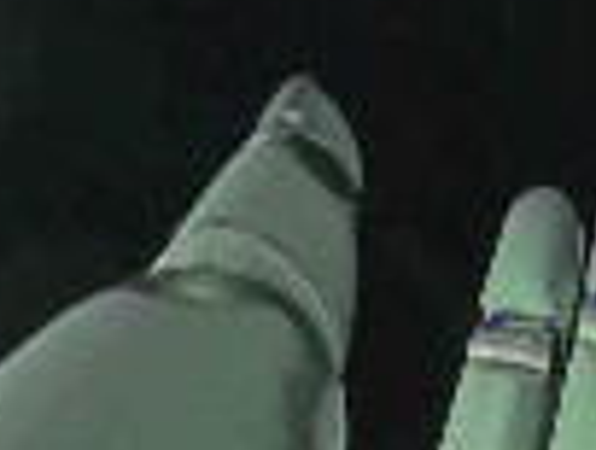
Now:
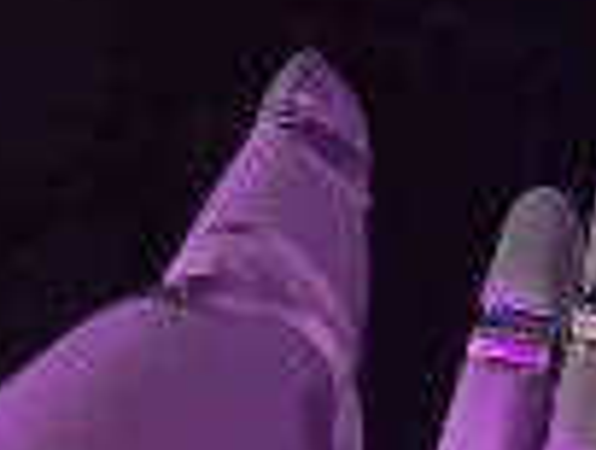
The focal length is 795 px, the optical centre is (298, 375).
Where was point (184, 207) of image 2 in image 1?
hidden
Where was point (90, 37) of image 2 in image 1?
[178, 72]
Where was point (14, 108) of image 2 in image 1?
[113, 161]
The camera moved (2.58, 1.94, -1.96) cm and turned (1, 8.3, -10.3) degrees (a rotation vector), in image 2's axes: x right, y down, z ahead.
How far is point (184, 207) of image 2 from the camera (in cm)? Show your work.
In image 1: hidden, so can't triangulate
Estimated depth ~ 65.7 cm
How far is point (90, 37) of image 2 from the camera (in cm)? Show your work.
In image 1: (178, 72)
Lens distortion: too large to triangulate
Estimated depth ~ 71.6 cm
